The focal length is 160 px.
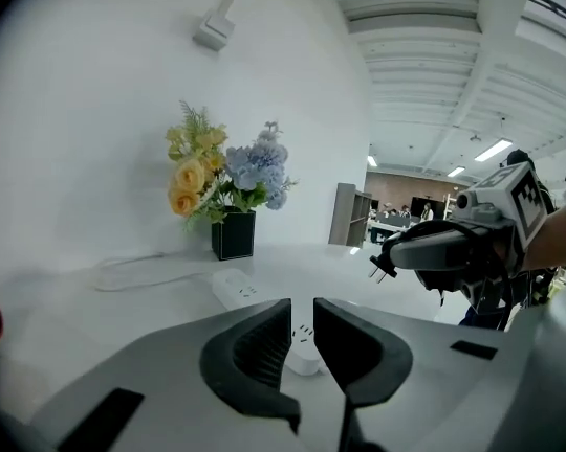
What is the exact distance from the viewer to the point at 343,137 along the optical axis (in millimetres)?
995

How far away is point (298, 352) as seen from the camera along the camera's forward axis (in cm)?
13.7

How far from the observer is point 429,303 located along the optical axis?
0.816 ft

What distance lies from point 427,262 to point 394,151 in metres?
4.41

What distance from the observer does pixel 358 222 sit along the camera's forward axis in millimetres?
1393

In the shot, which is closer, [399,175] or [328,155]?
[328,155]

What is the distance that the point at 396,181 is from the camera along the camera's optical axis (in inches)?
140.40

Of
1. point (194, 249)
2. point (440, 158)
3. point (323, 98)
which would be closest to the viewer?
point (194, 249)

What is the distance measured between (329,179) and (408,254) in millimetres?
908

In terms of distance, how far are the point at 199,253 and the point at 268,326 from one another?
0.37 m

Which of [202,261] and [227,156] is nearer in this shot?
[227,156]

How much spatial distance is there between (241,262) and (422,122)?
345.5 centimetres

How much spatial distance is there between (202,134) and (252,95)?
1.074ft

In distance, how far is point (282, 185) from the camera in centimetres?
27.9

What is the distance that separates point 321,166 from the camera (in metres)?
0.83

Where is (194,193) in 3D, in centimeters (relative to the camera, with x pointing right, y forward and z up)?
(-11.2, 18.8, 4.1)

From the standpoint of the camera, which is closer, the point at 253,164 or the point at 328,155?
the point at 253,164

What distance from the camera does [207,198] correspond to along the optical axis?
0.20m

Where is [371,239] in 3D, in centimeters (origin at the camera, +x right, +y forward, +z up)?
(222.6, 361.2, -33.9)

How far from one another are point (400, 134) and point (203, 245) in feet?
12.45

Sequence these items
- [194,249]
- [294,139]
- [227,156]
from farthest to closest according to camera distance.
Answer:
[294,139] > [194,249] > [227,156]

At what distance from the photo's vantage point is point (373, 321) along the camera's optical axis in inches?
2.41

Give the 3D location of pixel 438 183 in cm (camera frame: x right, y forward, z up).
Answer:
(416.7, 302.5, 116.4)
